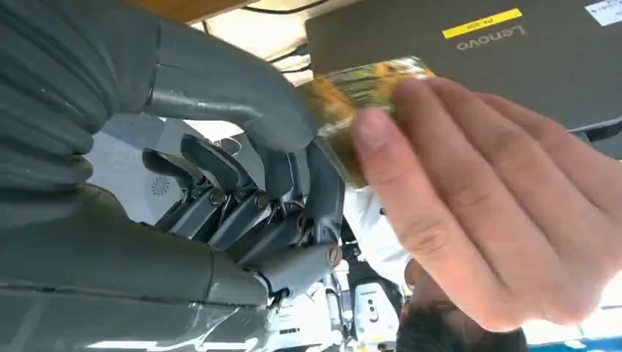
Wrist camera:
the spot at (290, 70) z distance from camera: 52.0 cm
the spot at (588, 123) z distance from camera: 27.9 cm
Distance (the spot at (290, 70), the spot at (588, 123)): 39.2 cm
